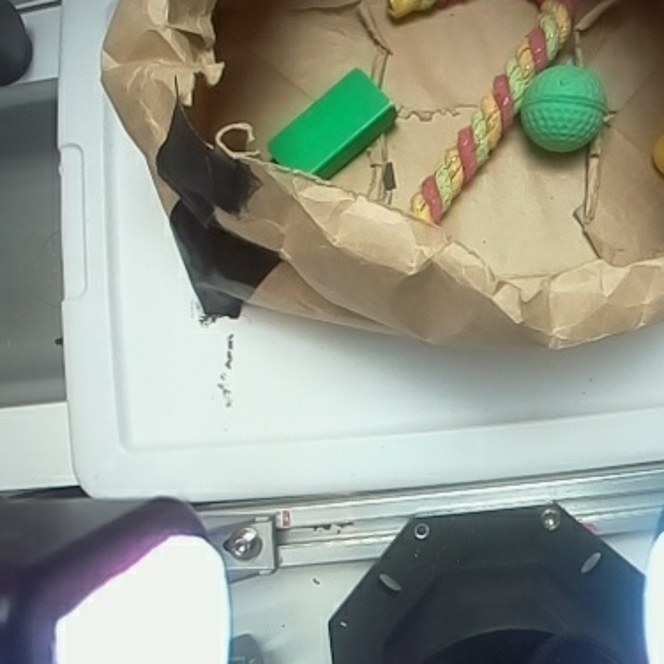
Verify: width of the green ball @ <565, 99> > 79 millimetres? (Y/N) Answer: N
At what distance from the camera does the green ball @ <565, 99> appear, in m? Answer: The depth is 0.269 metres.
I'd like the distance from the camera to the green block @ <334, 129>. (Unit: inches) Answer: 11.4 inches or so.
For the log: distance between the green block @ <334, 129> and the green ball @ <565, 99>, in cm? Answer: Around 11.3 centimetres, point to point.
